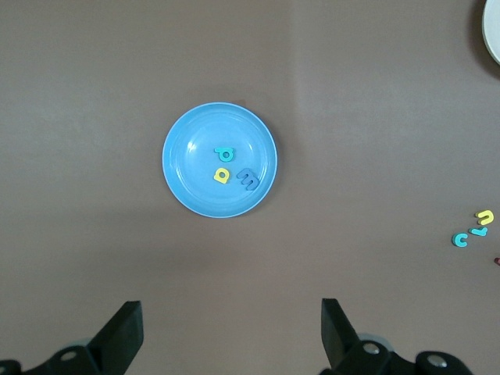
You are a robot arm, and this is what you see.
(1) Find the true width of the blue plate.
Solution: 0.196 meters
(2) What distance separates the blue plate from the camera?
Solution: 0.529 meters
